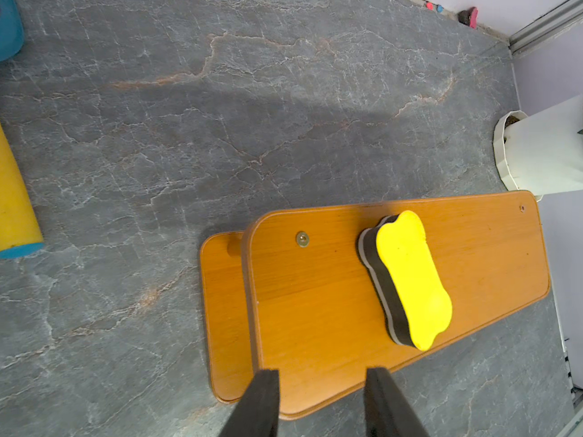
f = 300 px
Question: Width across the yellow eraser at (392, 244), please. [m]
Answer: About 0.038 meters

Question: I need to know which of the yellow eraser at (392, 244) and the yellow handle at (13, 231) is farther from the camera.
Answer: The yellow handle

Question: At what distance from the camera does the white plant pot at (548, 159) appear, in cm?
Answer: About 47.7 centimeters

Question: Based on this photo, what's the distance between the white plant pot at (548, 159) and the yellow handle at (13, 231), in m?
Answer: About 0.633 meters

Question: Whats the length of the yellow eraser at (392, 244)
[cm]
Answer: About 7.4 centimeters

